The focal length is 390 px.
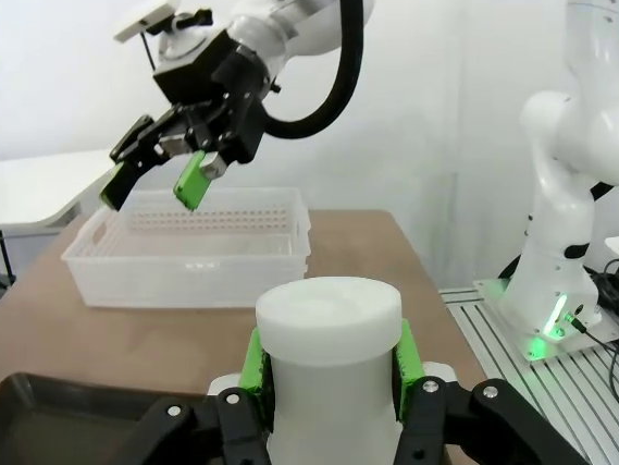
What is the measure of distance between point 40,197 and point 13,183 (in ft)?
0.66

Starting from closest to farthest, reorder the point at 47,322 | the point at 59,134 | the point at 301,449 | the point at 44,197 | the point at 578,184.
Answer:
the point at 301,449 → the point at 47,322 → the point at 578,184 → the point at 44,197 → the point at 59,134

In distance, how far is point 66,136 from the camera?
1.17m

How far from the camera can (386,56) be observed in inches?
48.98

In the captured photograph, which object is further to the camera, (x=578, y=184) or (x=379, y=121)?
(x=379, y=121)

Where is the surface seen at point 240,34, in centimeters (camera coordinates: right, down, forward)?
(-6.3, -18.0, 32.4)

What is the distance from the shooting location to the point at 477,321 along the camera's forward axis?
659 mm

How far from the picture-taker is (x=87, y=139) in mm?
1189

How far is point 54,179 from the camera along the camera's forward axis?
849 millimetres

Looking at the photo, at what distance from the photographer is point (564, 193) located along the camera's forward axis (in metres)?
0.54

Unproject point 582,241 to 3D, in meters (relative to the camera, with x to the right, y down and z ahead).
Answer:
(0.451, 0.014, 0.544)

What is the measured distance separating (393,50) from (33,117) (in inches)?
50.96

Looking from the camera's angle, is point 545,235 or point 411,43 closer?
point 545,235

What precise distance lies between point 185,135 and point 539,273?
1.929ft

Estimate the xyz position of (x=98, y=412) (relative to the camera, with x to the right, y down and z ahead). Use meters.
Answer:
(-0.177, 0.150, 0.274)

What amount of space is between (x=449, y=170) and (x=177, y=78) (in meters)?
1.33

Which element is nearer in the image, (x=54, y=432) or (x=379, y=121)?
(x=54, y=432)

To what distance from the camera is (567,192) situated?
53.6cm

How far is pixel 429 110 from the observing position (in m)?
1.34

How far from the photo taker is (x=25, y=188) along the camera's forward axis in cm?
78.0

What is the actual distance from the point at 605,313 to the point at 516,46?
107.8cm

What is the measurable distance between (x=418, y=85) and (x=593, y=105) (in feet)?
3.10

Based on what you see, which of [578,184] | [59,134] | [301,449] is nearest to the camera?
[301,449]
